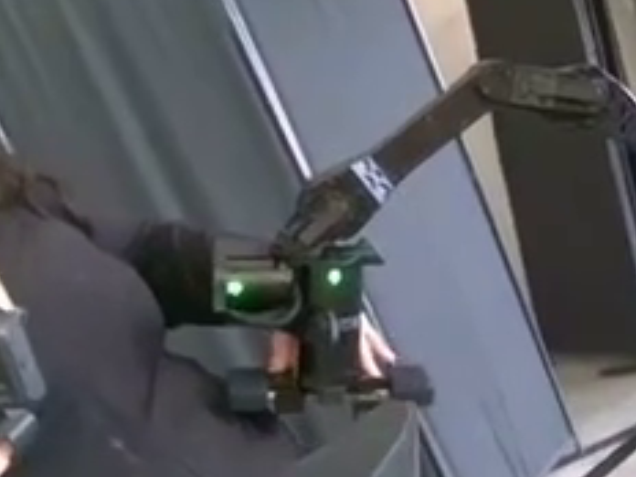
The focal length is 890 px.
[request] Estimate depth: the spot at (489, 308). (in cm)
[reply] 248.7
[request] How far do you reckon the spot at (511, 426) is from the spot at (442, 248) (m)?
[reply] 0.549
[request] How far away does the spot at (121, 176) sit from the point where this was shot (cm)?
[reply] 186.8
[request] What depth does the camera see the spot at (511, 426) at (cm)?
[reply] 246.2
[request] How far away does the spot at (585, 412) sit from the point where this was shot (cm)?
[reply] 288.9
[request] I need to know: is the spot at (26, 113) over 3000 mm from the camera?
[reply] No
